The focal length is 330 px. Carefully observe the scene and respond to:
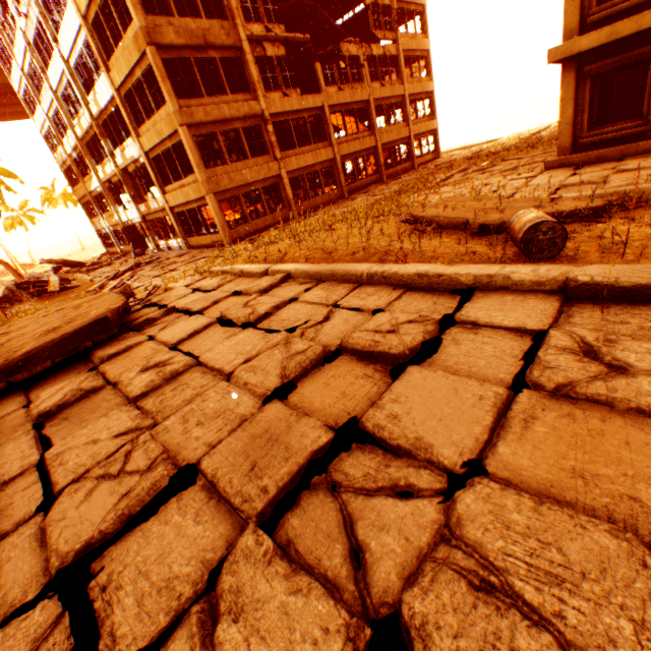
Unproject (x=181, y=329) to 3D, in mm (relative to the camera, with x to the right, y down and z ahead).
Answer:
(-2249, 56, 5086)

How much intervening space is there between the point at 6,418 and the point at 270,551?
434cm

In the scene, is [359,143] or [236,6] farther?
[359,143]

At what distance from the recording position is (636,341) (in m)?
2.29

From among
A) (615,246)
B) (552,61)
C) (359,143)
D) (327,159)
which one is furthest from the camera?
(359,143)

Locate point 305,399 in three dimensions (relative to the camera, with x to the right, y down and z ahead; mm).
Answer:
(-171, 637, 2811)

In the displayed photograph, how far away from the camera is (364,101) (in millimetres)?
23406

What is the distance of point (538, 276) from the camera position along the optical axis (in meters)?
3.39

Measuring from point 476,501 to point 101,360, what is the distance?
513cm

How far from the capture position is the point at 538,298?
3.21m

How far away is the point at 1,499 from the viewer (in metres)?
2.72

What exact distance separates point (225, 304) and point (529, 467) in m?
5.12

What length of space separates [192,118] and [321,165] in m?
8.61

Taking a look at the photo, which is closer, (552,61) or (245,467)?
(245,467)

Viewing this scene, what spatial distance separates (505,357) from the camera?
2631 millimetres

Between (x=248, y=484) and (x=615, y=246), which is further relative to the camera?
(x=615, y=246)

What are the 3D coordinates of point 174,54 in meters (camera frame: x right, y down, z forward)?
(-6.71, -12.04, 14.46)

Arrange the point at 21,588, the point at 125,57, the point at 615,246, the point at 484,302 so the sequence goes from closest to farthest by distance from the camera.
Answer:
the point at 21,588 < the point at 484,302 < the point at 615,246 < the point at 125,57

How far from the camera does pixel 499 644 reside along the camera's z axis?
1.15 metres

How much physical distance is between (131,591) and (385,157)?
30754mm

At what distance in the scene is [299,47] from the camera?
19453mm

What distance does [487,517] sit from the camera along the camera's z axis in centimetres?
153

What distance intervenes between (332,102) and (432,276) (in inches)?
866
